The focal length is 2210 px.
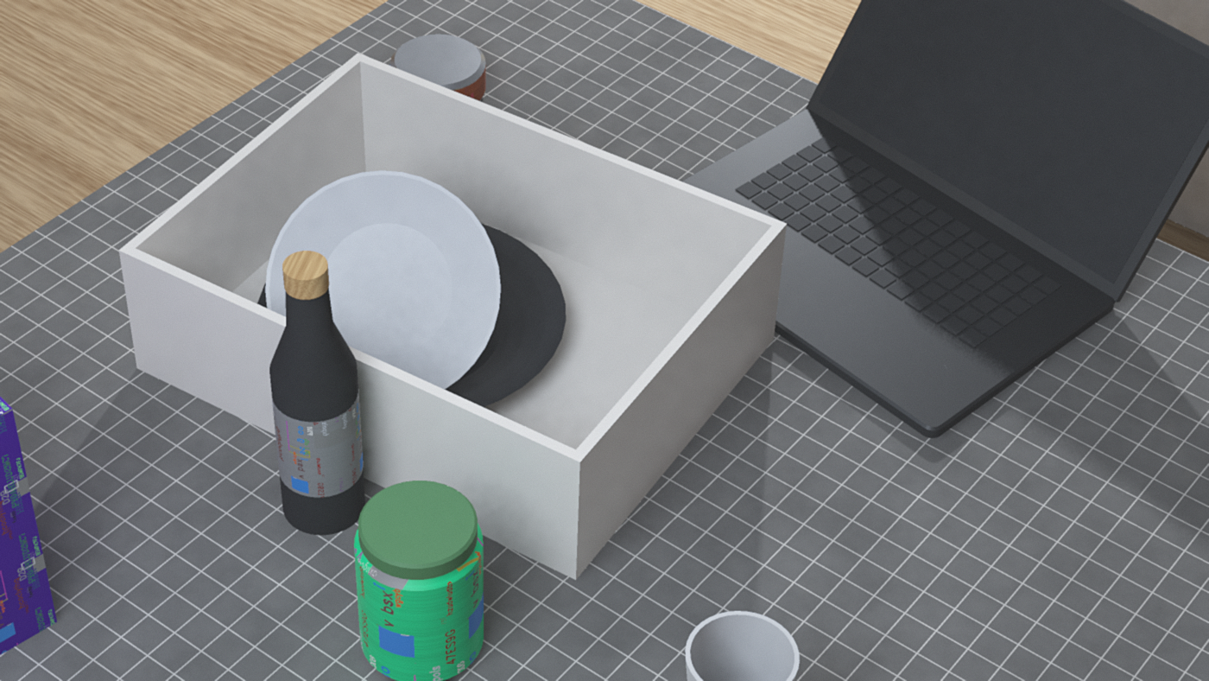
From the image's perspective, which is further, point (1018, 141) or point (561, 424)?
point (1018, 141)

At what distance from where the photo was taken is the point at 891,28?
1.92 m

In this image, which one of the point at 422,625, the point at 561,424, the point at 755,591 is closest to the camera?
the point at 422,625

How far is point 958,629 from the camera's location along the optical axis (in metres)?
1.55

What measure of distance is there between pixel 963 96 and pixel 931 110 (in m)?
0.03

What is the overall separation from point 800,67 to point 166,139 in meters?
0.88

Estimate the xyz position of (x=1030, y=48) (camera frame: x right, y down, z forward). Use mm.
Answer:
(356, -243, 1847)

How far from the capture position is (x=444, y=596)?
4.717ft

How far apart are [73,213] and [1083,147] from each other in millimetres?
839

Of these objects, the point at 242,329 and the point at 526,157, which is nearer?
the point at 242,329

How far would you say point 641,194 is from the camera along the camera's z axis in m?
1.74

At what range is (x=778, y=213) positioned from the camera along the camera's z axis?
1860 mm

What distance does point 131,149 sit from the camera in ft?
9.57

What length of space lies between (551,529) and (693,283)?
296 millimetres

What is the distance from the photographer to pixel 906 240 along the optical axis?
6.034 feet

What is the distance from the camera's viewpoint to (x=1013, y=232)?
1.85 meters

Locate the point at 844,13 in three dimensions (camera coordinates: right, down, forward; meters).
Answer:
(0.347, -0.473, 3.204)
